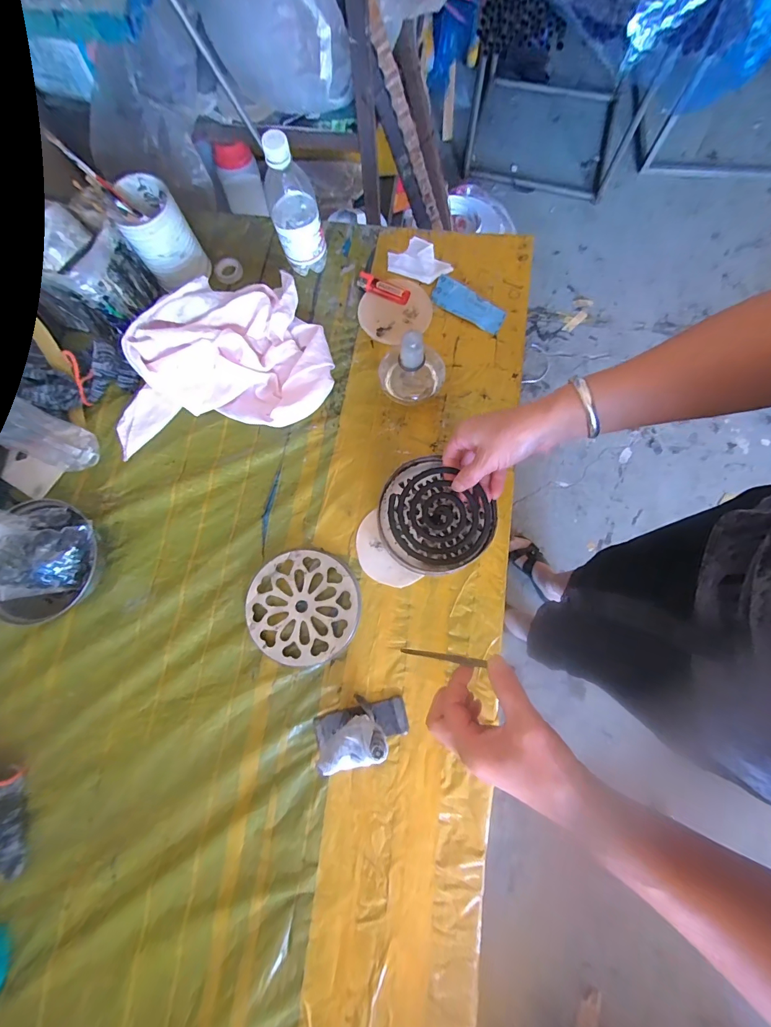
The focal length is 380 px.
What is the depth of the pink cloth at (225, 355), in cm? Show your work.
Endpoints: (117, 428), (334, 382)
True span ≈ 30.1 cm
Span in pixels = √((334 − 117)² + (428 − 382)²) = 222 px
Depth = focal length × true span / span in pixels = 380 × 30.1 / 222 = 51.5 cm
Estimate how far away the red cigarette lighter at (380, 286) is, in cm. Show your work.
Endpoints: (358, 278), (409, 300)
True span ≈ 8.2 cm
Span in pixels = √((409 − 358)² + (300 − 278)²) = 56 px
Depth = focal length × true span / span in pixels = 380 × 8.2 / 56 = 55.6 cm
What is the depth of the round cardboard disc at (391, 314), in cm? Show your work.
Endpoints: (357, 312), (433, 312)
True span ≈ 11.1 cm
Span in pixels = 433 − 357 = 76 px
Depth = focal length × true span / span in pixels = 380 × 11.1 / 76 = 55.5 cm
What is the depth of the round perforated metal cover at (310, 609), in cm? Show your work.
Endpoints: (303, 549), (303, 669)
True span ≈ 15.1 cm
Span in pixels = 669 − 549 = 120 px
Depth = focal length × true span / span in pixels = 380 × 15.1 / 120 = 47.8 cm
